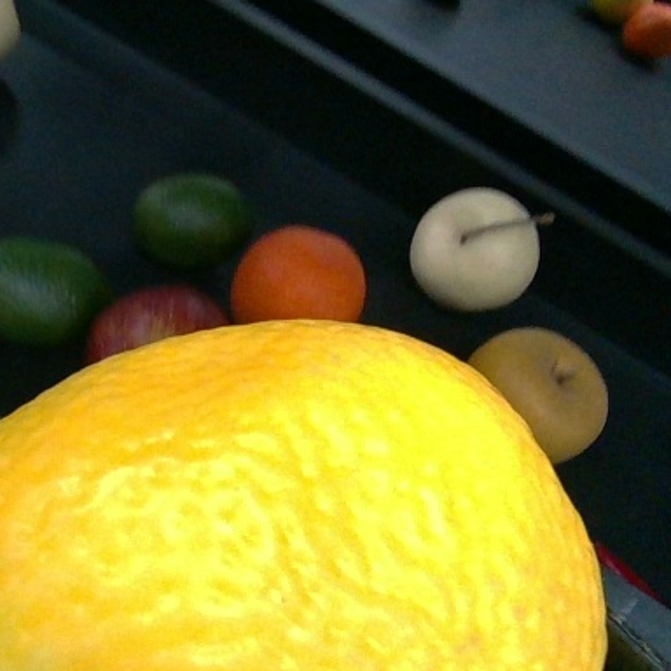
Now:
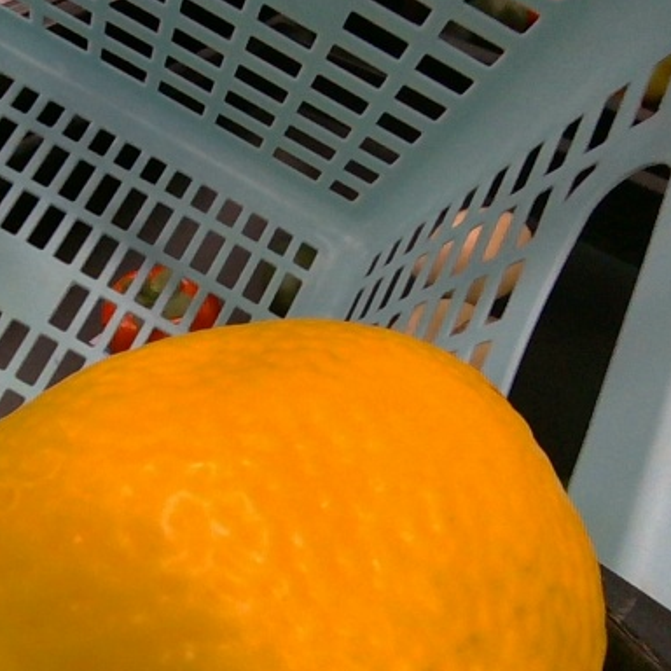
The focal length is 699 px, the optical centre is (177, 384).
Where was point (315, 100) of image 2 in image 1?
out of view
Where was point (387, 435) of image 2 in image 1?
moved
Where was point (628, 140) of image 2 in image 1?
out of view
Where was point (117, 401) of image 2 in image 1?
moved
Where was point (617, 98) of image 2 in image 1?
out of view
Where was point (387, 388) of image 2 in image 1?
moved
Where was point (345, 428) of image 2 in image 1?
moved
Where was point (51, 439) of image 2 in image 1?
moved
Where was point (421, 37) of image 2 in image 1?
out of view
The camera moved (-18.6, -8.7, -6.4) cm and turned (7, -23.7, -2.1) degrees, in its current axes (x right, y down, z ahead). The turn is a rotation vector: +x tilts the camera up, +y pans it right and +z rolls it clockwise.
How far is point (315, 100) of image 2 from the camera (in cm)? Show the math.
Same point in image 1: out of view, so can't triangulate
Estimated depth: about 29.0 cm
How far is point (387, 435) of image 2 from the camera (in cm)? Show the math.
Same point in image 1: it moved, so can't triangulate
Estimated depth: about 6.2 cm
